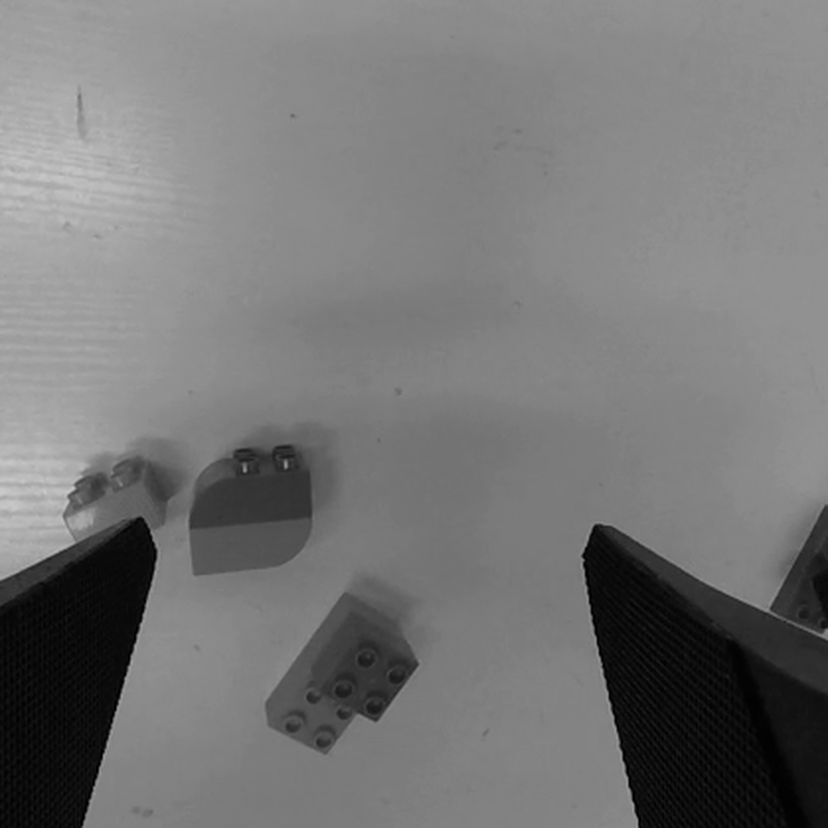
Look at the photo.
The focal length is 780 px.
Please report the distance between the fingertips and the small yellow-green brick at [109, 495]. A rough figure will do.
about 17 cm
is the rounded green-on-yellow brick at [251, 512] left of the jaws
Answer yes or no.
yes
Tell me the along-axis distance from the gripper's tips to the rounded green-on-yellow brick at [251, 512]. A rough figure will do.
about 9 cm
